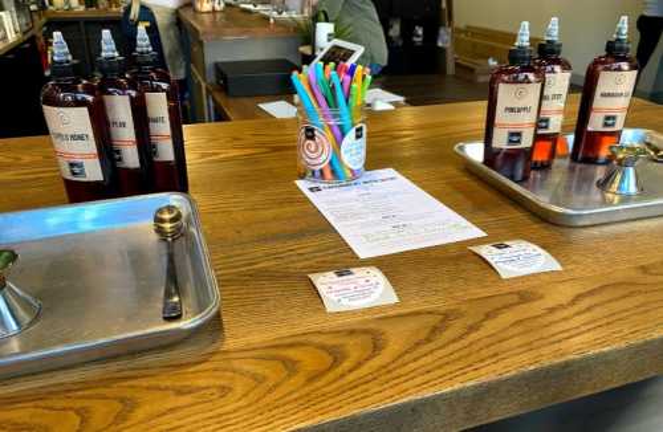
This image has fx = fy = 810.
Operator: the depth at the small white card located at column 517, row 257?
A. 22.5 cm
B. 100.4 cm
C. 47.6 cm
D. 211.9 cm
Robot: B.
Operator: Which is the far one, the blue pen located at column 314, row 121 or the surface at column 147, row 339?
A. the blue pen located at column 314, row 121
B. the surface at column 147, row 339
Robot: A.
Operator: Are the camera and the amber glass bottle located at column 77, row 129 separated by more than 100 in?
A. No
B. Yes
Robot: A.
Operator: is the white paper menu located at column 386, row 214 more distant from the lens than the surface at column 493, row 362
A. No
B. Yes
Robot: B.
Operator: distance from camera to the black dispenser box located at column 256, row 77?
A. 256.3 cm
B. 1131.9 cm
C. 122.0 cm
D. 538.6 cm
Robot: A.
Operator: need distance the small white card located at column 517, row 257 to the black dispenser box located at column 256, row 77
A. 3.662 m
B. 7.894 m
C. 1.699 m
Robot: C.
